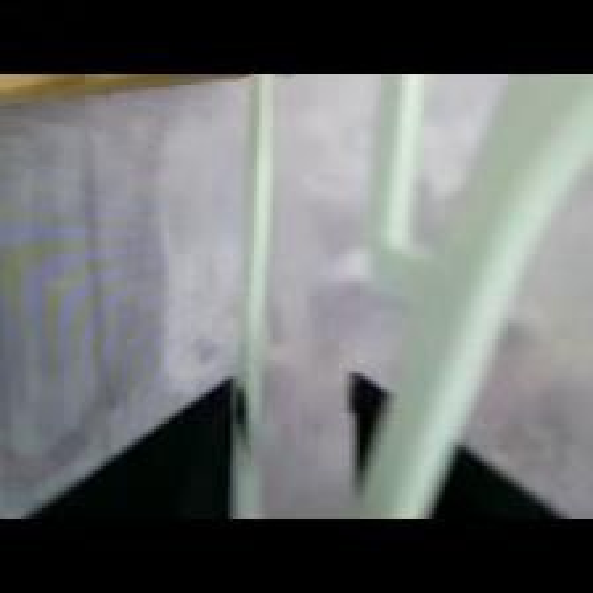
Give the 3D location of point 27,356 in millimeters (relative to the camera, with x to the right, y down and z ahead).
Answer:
(-80, 16, 204)

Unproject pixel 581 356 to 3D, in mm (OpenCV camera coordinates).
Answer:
(76, 12, 159)

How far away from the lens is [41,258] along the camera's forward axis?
197mm

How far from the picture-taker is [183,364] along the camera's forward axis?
0.19 m

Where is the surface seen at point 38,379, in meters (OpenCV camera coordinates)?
(-0.076, 0.024, 0.204)

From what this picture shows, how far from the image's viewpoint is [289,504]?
7.34 inches

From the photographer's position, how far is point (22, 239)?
0.20m

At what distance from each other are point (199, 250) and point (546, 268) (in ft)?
0.30

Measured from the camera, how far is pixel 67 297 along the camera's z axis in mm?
197

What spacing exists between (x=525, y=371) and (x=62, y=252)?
0.451 feet

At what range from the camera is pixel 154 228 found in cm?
18.5

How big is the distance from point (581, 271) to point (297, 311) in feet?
0.24

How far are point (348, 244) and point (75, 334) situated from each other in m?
0.09

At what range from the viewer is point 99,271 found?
0.19 meters

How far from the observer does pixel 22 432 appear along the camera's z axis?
208 millimetres

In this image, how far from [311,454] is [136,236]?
0.08 meters

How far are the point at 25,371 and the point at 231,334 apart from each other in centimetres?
7.3

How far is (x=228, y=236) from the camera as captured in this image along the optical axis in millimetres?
178
